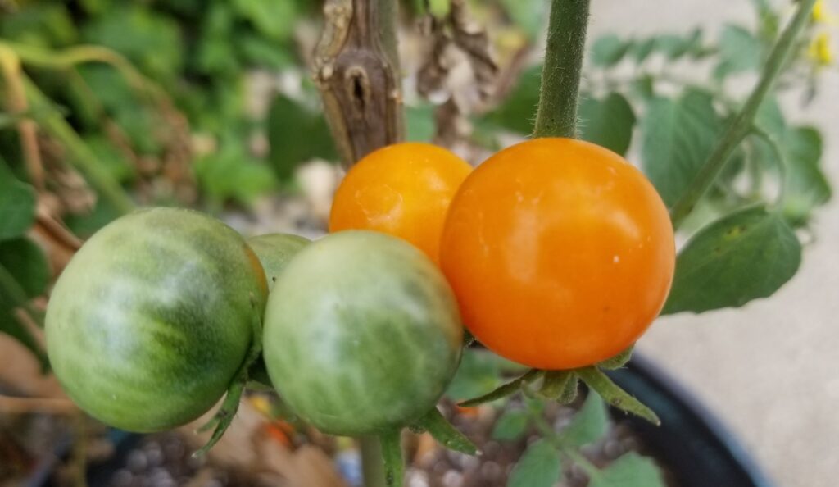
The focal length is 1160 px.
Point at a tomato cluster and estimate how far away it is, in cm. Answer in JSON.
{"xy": [369, 289], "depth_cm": 14.1}
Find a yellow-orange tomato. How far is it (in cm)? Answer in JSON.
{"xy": [558, 252], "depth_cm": 14.2}
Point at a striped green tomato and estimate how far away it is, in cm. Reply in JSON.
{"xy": [153, 317], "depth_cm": 14.4}
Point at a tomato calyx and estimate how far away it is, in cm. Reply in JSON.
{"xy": [569, 387], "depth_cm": 15.9}
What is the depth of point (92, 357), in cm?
14.4
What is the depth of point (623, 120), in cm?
23.7
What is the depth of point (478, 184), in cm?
14.8
